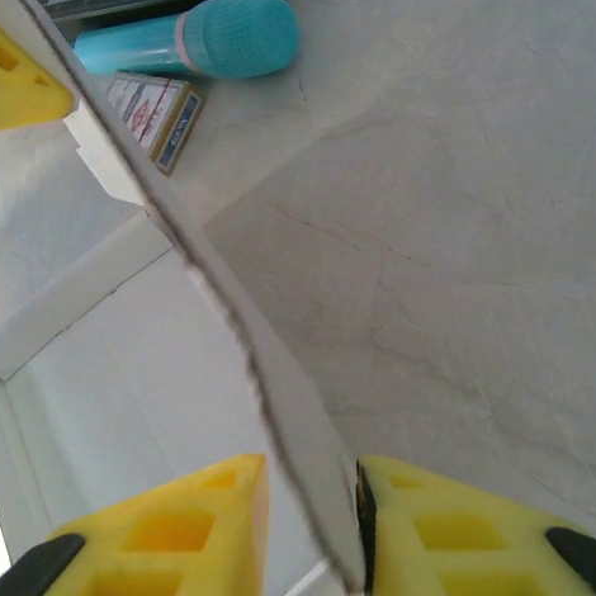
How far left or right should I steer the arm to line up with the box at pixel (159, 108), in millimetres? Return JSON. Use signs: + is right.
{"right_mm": -96}
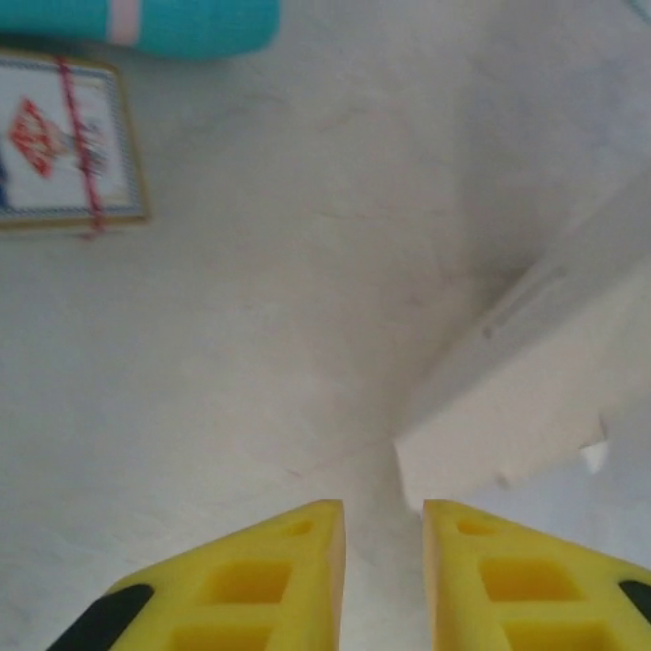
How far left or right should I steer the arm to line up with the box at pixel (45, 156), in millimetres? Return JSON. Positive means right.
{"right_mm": -109}
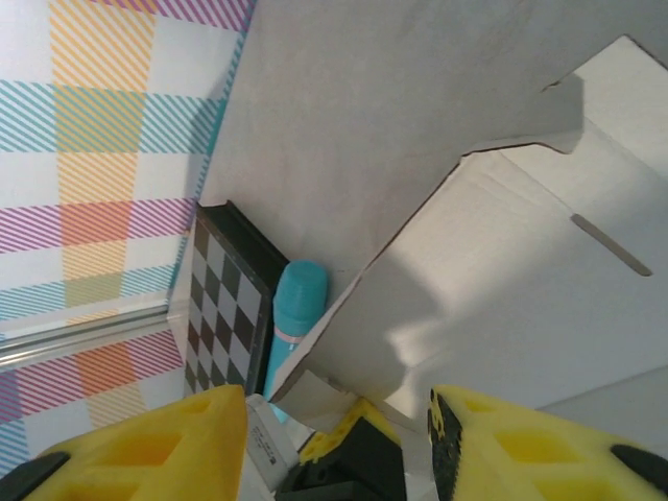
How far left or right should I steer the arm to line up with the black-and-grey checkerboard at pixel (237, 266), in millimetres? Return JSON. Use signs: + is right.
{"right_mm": -97}
